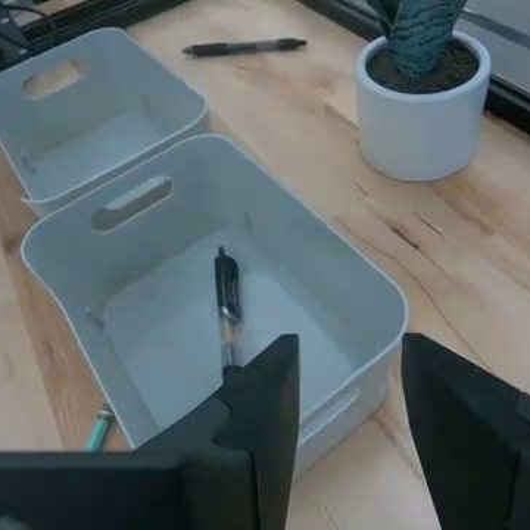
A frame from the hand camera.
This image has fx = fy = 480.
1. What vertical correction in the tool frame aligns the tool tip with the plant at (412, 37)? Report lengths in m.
It's 0.086 metres up in the gripper's frame.
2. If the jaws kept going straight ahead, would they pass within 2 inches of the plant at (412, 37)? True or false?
false
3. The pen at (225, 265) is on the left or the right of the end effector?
Should be left.
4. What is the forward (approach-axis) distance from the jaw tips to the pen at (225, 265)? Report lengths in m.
Approx. 0.212 metres.
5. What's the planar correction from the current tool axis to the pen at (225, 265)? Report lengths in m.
Shift 0.065 metres left and 0.058 metres down.
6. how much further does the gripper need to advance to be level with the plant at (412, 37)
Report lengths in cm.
Around 23.6 centimetres forward.
